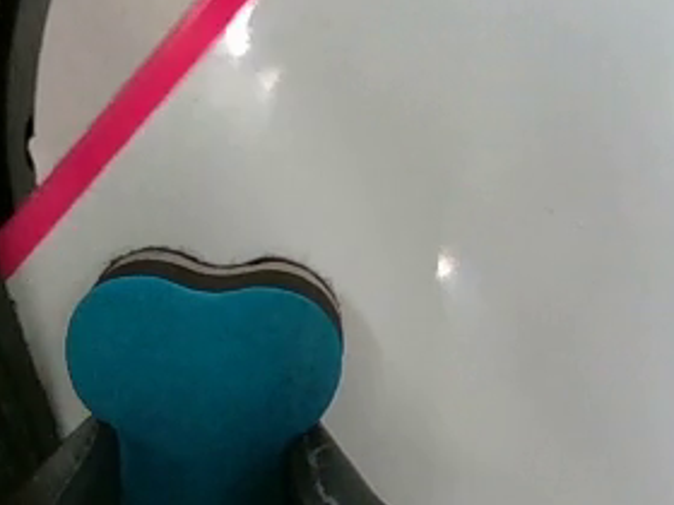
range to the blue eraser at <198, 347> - 12.6 cm.
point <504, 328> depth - 14.8 cm.
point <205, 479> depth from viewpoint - 13.0 cm.
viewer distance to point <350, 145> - 14.0 cm.
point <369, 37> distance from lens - 13.7 cm.
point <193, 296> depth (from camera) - 12.6 cm.
